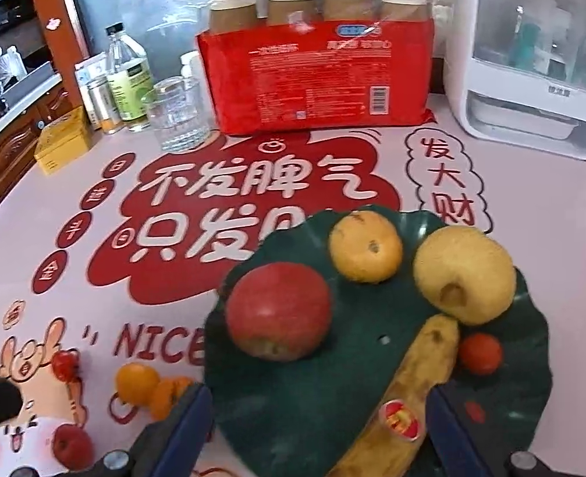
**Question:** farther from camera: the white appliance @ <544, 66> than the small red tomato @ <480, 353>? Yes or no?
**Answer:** Yes.

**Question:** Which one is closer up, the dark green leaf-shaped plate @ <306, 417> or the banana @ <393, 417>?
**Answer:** The banana.

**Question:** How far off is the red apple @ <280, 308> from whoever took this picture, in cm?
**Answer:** About 19.8cm.

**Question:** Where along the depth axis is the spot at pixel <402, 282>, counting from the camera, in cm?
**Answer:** About 26.0cm.

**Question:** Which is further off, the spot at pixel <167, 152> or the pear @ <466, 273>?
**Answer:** The spot at pixel <167, 152>.

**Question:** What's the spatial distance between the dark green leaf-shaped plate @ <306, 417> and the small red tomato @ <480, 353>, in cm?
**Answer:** About 11.9cm.

